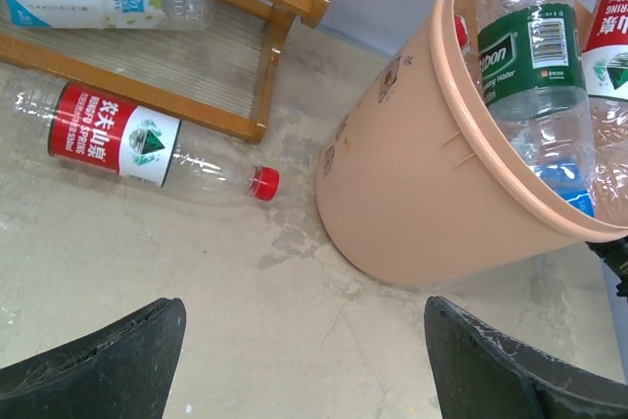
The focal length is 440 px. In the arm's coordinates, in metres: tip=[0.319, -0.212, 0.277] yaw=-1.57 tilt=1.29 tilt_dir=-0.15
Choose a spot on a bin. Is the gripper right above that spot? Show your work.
Bin: at (439, 210)
Going straight down, the gripper lands at: (166, 374)
Error right in the picture ≈ 0.154 m
Error up in the picture ≈ 0.112 m
Picture right, in the arm's axes = (cos(yaw), sin(yaw)) = (cos(-1.57), sin(-1.57)) = (0.001, -1.000)
Picture up, in the arm's axes = (-sin(yaw), cos(yaw)) = (1.000, 0.001)
Move = error right × picture right + error up × picture up = 0.154 × (0.001, -1.000) + 0.112 × (1.000, 0.001) = (0.112, -0.154) m
Target = tip + move = (0.319, -0.212) + (0.112, -0.154) = (0.431, -0.366) m
Distance to move = √(0.112² + (-0.154)²) = 0.190 m
Lined up (within 0.02 m)? 0.190 ≥ 0.02, so no
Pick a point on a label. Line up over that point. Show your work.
Label: at (111, 134)
Going straight down, the gripper lands at: (166, 374)
Error right in the picture ≈ -0.077 m
Error up in the picture ≈ 0.173 m
Picture right, in the arm's axes = (cos(yaw), sin(yaw)) = (cos(-1.57), sin(-1.57)) = (0.001, -1.000)
Picture up, in the arm's axes = (-sin(yaw), cos(yaw)) = (1.000, 0.001)
Move = error right × picture right + error up × picture up = -0.077 × (0.001, -1.000) + 0.173 × (1.000, 0.001) = (0.173, 0.077) m
Target = tip + move = (0.319, -0.212) + (0.173, 0.077) = (0.492, -0.135) m
Distance to move = √(0.173² + 0.077²) = 0.189 m
Lined up before moving (within 0.02 m)? 0.189 ≥ 0.02, so no
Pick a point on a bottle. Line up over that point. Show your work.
Bottle: at (64, 7)
Going straight down, the gripper lands at: (166, 374)
Error right in the picture ≈ -0.133 m
Error up in the picture ≈ 0.276 m
Picture right, in the arm's axes = (cos(yaw), sin(yaw)) = (cos(-1.57), sin(-1.57)) = (0.001, -1.000)
Picture up, in the arm's axes = (-sin(yaw), cos(yaw)) = (1.000, 0.001)
Move = error right × picture right + error up × picture up = -0.133 × (0.001, -1.000) + 0.276 × (1.000, 0.001) = (0.276, 0.133) m
Target = tip + move = (0.319, -0.212) + (0.276, 0.133) = (0.595, -0.079) m
Distance to move = √(0.276² + 0.133²) = 0.306 m
Lined up before moving (within 0.02 m)? 0.306 ≥ 0.02, so no
